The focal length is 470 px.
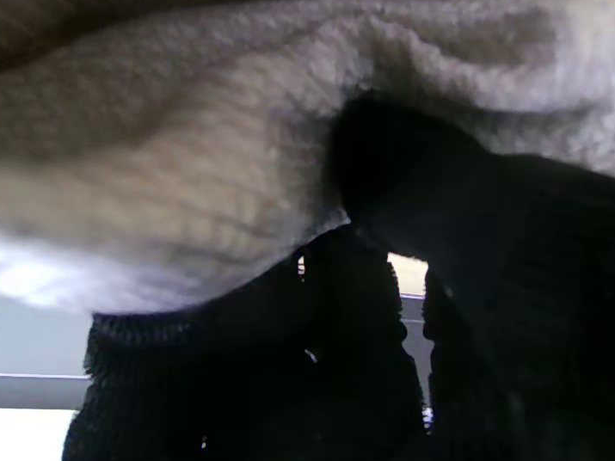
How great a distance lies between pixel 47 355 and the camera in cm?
44.3

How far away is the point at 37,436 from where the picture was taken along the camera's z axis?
0.409m

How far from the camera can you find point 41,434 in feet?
1.345

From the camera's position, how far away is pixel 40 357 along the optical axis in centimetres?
44.2

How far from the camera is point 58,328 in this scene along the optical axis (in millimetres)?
449

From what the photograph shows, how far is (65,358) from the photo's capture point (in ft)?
1.456
